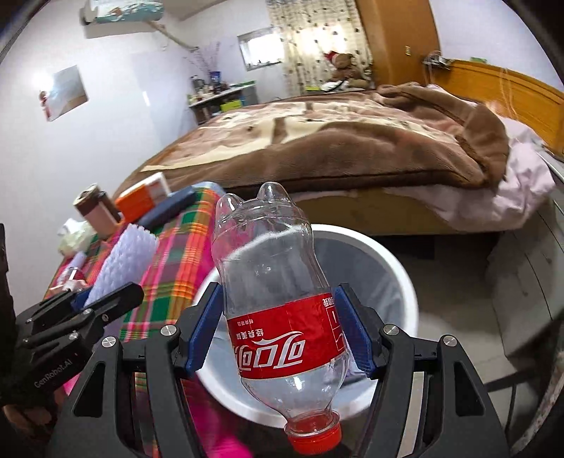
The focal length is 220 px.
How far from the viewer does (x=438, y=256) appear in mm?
719

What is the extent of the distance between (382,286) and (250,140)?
84.1 cm

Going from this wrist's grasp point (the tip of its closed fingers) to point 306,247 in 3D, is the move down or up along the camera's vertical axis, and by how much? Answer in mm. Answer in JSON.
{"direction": "up", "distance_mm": 30}

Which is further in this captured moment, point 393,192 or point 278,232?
point 393,192

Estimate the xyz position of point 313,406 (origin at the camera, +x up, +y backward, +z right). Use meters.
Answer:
(-0.080, -0.076, 0.017)

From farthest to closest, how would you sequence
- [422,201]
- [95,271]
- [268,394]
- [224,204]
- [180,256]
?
[422,201] → [95,271] → [180,256] → [224,204] → [268,394]

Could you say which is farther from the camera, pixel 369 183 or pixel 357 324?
pixel 369 183

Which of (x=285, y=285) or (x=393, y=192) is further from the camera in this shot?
(x=393, y=192)

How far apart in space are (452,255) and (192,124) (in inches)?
105.84

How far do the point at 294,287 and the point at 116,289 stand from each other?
11.8 centimetres

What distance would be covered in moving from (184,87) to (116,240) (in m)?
2.47

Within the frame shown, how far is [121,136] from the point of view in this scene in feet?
4.38

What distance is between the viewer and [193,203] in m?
0.42

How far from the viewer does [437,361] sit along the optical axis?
53mm

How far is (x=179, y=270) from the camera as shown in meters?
0.29

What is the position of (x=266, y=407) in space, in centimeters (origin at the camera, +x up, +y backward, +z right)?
(-15.1, -14.4, -0.9)

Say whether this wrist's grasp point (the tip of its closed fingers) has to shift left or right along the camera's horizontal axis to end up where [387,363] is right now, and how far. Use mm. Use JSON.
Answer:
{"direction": "right", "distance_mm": 36}

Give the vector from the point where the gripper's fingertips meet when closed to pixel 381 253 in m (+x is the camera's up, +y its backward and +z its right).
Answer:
(0.014, -0.093, 0.116)

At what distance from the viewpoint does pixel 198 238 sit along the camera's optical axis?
0.34m

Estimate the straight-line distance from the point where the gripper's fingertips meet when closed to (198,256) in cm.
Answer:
22.3

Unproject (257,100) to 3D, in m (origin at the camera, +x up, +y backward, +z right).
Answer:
(1.659, -2.332, -0.233)

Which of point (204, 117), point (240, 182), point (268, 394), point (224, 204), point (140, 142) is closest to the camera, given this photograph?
point (268, 394)

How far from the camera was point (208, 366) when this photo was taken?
175 mm

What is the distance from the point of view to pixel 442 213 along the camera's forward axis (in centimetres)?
43.7

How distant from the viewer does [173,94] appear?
72.22 inches

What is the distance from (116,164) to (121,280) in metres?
1.78

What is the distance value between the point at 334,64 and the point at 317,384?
2674 millimetres
